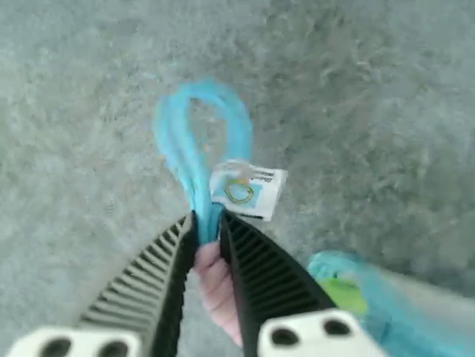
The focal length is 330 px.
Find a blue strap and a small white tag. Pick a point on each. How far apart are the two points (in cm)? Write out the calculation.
Blue strap: at (175, 140), depth ≈ 13.8 cm
Small white tag: at (248, 189), depth ≈ 14.0 cm
Difference in the image plane ≈ 3.6 cm
Depth difference = 14.0 - 13.8 = 0.2 cm
Distance = √(difference in the image plane² + depth difference²) = √(3.6² + 0.2²) = 3.6 cm
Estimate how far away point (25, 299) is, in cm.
22.7
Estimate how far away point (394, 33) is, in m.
0.19
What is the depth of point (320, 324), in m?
0.07
